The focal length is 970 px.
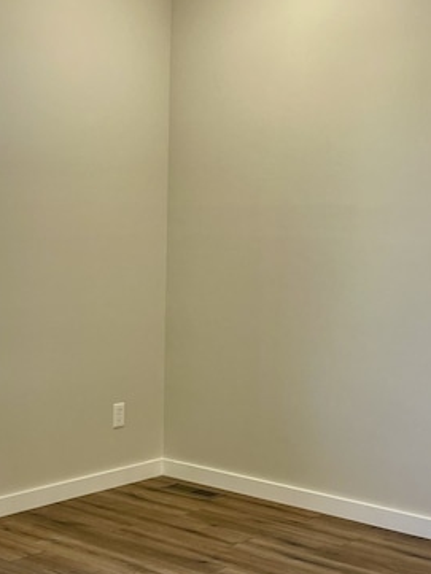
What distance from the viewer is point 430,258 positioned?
4.21 m

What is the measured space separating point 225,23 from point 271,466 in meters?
2.15

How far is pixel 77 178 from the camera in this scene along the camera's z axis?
4629mm

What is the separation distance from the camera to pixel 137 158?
4940mm

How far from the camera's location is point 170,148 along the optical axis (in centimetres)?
510

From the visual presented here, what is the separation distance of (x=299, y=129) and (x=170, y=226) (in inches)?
34.7

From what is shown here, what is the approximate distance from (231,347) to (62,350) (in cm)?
86

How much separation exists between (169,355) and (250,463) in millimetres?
738

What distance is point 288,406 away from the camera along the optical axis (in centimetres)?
468

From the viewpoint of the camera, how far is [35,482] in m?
4.50

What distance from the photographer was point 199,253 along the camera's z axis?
5001mm

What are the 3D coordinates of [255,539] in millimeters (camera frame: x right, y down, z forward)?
(176, 1098, 4149)

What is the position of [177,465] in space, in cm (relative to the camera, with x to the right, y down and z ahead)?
(-20, 96, 514)

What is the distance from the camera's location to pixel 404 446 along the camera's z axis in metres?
4.30

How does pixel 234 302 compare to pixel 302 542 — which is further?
pixel 234 302

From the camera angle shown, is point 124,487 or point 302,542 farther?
point 124,487

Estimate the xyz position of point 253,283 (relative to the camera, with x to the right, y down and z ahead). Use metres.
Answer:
(0.18, -0.01, 4.80)

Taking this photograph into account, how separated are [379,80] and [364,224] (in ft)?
1.99

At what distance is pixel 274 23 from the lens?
15.4ft

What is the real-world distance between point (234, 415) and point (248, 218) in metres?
0.98
